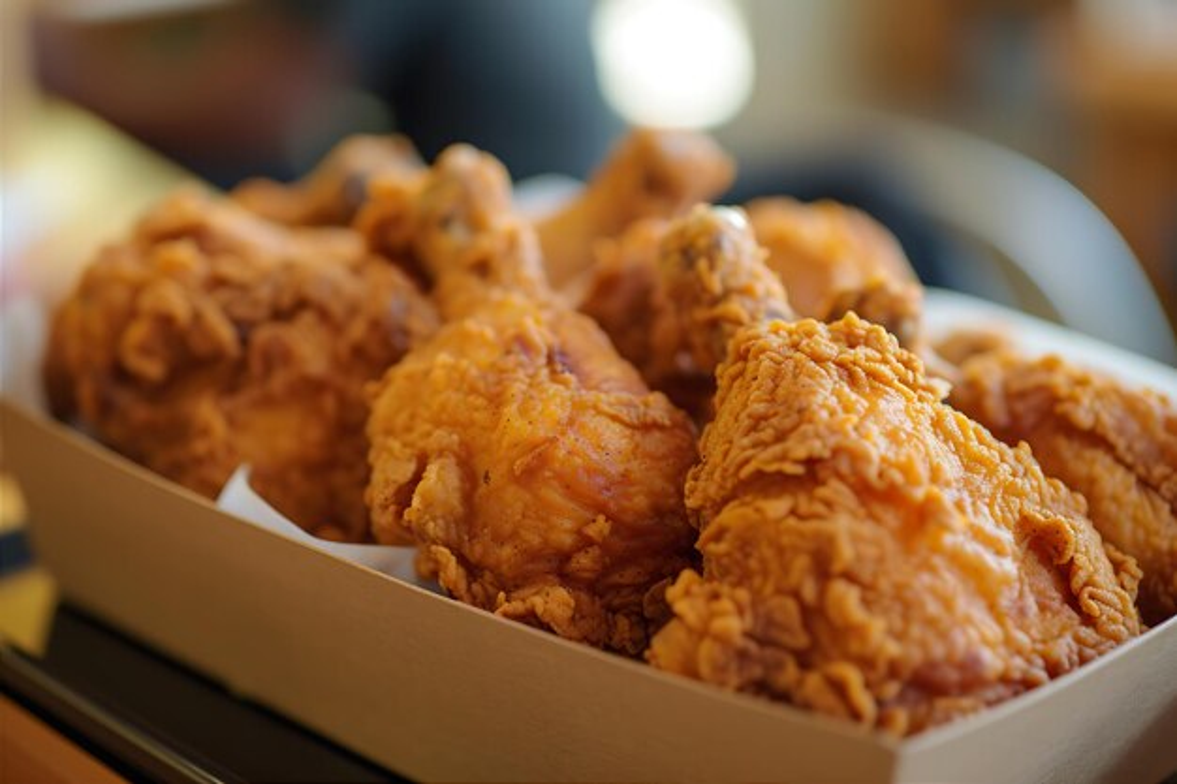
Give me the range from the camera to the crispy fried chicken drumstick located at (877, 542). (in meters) Close to 0.284m.
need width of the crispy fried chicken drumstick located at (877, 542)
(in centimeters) I'd estimate 7.0cm.
